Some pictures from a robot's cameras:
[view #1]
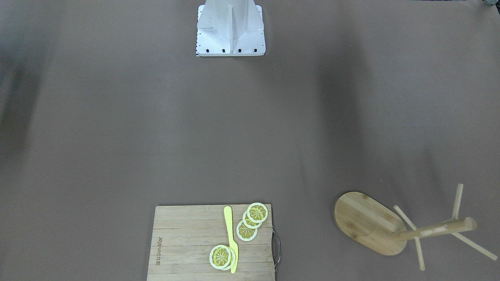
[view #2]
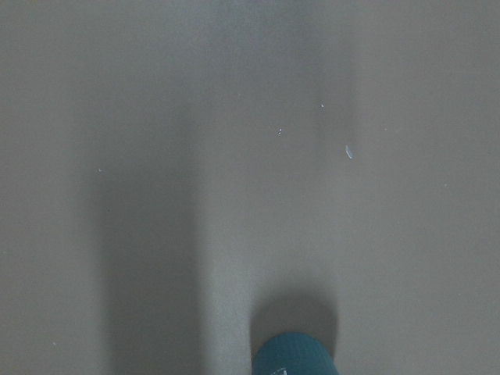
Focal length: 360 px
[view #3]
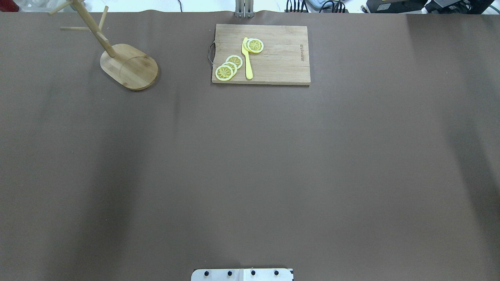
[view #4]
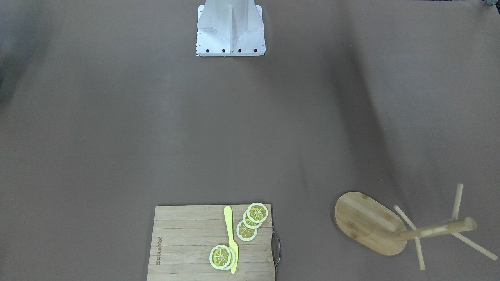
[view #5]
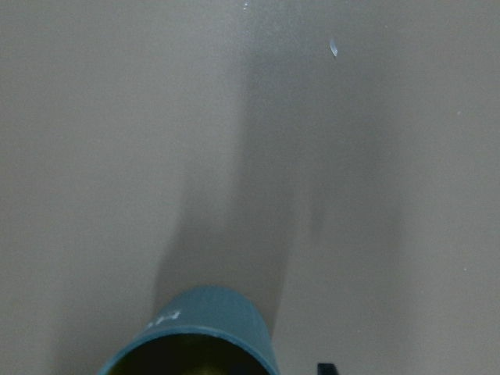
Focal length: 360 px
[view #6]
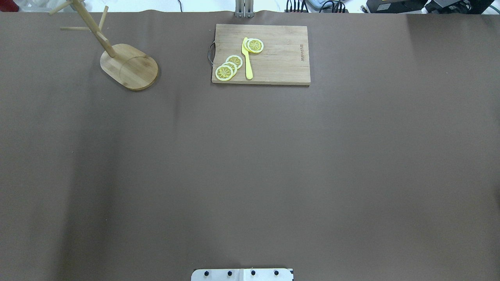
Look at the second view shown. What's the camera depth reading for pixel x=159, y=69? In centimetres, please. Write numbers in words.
thirty-four centimetres
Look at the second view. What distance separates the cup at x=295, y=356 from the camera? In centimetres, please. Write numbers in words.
thirty centimetres
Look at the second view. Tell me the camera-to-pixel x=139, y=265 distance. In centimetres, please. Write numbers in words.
thirty-four centimetres
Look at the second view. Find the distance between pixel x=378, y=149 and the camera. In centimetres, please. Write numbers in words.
thirty-four centimetres
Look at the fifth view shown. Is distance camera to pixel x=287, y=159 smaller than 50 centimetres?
yes
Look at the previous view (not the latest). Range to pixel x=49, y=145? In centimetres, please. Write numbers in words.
twenty-four centimetres
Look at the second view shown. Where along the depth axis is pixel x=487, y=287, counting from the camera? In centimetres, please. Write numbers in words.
thirty-five centimetres
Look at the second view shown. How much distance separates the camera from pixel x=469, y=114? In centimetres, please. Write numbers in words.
thirty-four centimetres
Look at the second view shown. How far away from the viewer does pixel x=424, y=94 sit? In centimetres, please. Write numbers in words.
thirty-four centimetres
